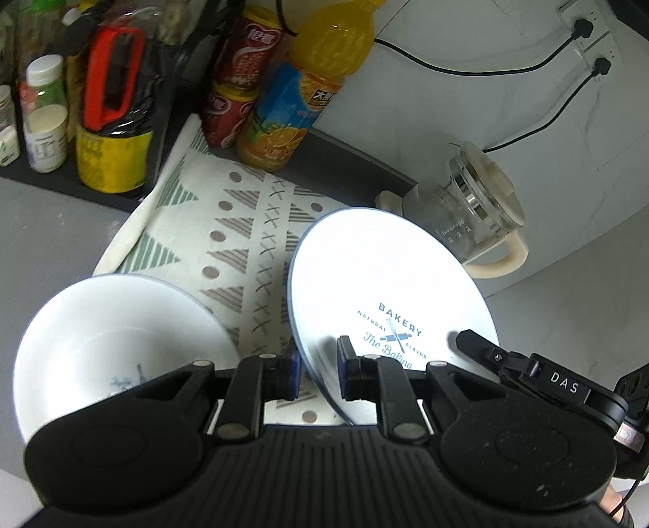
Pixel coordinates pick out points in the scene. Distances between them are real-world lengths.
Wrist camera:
The estimated distance from point (x=349, y=94) to point (x=362, y=69) is 4.7 centimetres.
The estimated depth of point (x=349, y=94) from the camera is 38.5 centimetres.
Between point (x=59, y=293) and point (x=556, y=223), the more distant from the lens is point (x=556, y=223).
